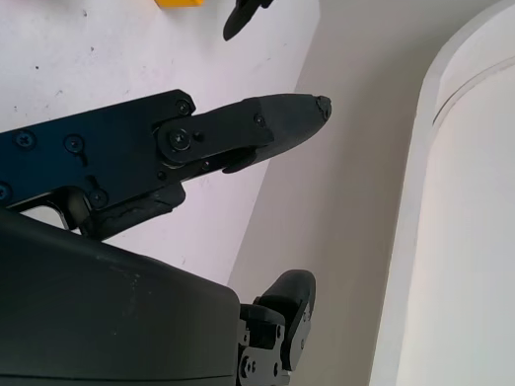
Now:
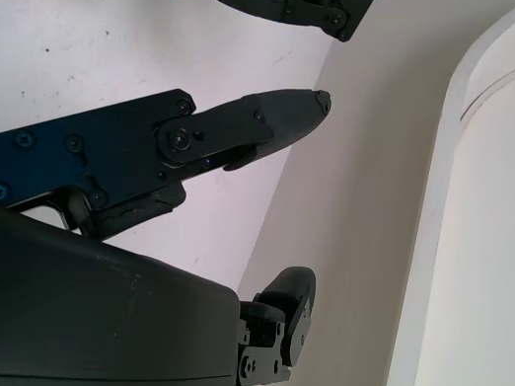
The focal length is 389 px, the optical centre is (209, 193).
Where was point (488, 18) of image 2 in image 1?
[457, 22]
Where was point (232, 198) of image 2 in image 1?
[217, 202]
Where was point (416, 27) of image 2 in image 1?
[390, 32]
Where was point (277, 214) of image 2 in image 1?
[263, 216]
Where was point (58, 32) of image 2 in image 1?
[46, 50]
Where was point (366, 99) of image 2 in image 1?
[345, 102]
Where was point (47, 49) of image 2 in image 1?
[37, 67]
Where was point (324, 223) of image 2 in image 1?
[308, 223]
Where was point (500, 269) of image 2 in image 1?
[476, 261]
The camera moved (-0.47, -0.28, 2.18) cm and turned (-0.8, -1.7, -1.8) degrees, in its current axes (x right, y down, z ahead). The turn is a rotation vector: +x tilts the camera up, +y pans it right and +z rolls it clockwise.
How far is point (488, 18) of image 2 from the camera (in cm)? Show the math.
Match in image 1: (457, 22)
Lens distortion: small
With the camera's turn undone = (457, 22) rotated by (0.8, 1.7, 1.8) degrees = (481, 20)
Parallax in x = 481 − 488 = -7 px, too small to triangulate
Depth ≈ 100.0 cm
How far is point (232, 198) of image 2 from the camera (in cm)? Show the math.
Match in image 1: (217, 202)
Lens distortion: small
With the camera's turn undone = (217, 202) rotated by (0.8, 1.7, 1.8) degrees = (228, 197)
Parallax in x = 228 − 232 = -4 px, too small to triangulate
Depth ≈ 61.4 cm
